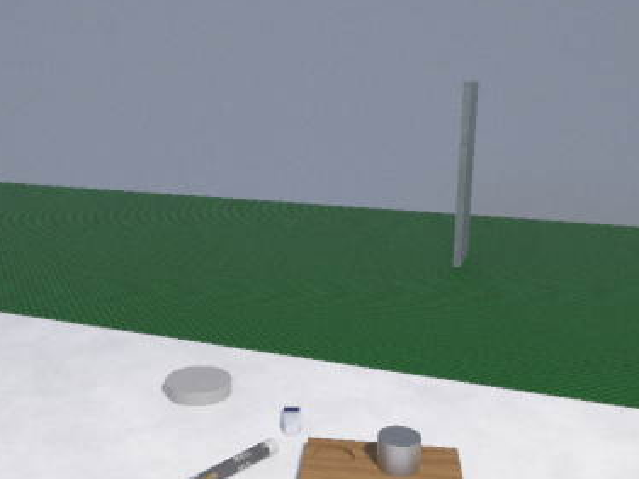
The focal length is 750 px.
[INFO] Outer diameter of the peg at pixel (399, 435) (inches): 1.1 inches
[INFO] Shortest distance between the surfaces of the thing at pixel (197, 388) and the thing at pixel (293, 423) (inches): 2.1 inches
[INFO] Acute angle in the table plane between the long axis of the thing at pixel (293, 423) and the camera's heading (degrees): 3°
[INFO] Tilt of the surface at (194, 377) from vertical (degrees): 90°
